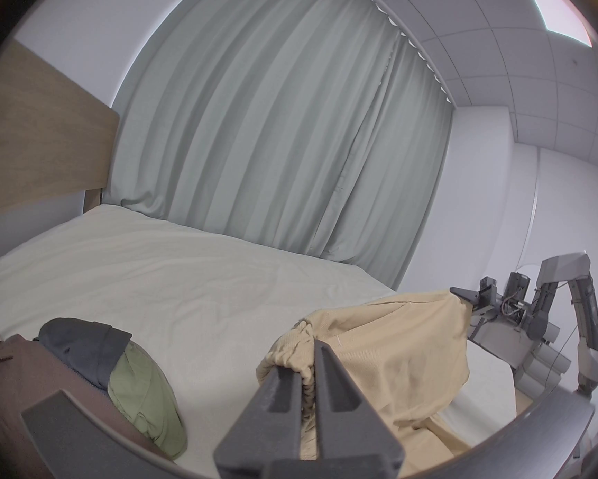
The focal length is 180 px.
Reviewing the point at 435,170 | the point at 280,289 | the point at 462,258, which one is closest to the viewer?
the point at 280,289

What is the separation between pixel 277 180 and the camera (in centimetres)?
110.0

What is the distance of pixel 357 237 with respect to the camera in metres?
1.497

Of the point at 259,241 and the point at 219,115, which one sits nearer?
the point at 219,115

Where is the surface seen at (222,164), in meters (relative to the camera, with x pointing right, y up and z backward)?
(-0.429, 0.421, -0.923)

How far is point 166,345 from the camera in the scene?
0.237 m

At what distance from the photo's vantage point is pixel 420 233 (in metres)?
1.868

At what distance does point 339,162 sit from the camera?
1.243 meters

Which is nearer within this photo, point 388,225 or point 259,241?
point 259,241

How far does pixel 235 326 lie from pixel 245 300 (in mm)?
115

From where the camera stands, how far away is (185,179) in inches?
34.21

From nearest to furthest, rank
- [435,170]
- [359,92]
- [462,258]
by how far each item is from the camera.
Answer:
[359,92], [462,258], [435,170]

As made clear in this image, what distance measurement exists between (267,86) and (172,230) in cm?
95.3

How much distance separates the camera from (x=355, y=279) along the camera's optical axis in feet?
3.805

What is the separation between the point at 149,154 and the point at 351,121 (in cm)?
132.2

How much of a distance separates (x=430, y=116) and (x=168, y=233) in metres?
2.556

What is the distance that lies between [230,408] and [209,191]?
1.009 metres

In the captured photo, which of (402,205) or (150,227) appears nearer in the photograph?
(150,227)

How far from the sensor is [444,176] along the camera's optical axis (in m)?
1.756

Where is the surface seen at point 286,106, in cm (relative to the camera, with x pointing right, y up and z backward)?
(-8.0, 81.5, -95.6)

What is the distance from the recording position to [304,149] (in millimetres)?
1092

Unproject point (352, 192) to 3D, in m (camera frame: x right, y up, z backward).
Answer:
(0.427, 0.381, -1.383)

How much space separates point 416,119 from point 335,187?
1226 millimetres
